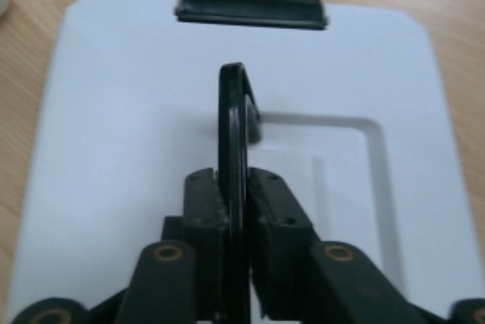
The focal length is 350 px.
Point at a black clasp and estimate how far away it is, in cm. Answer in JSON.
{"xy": [251, 8], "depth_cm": 10.8}
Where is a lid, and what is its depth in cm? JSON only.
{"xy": [126, 146], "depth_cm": 16.5}
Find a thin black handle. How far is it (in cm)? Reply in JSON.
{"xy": [232, 106], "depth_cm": 10.0}
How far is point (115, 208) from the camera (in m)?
0.16
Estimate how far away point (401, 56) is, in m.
0.18
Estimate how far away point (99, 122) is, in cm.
16.7
